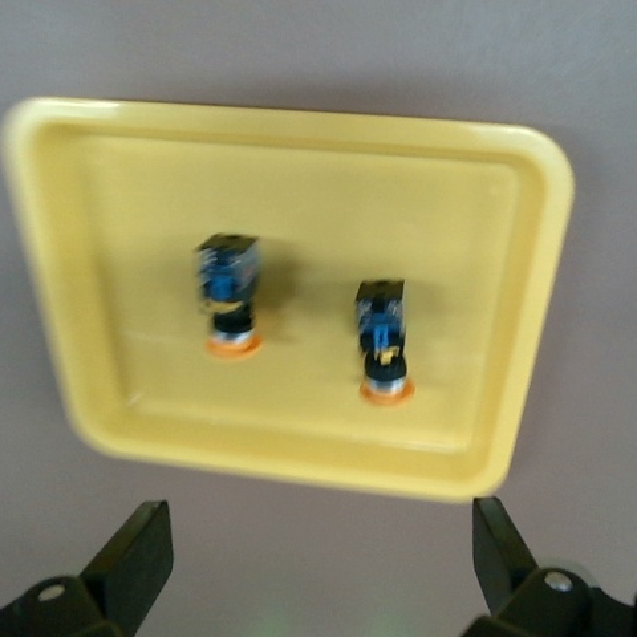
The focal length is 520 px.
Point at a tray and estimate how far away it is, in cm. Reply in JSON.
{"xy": [454, 209], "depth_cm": 31.5}
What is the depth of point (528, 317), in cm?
31.3
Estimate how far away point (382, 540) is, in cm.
44.9
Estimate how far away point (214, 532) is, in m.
0.475
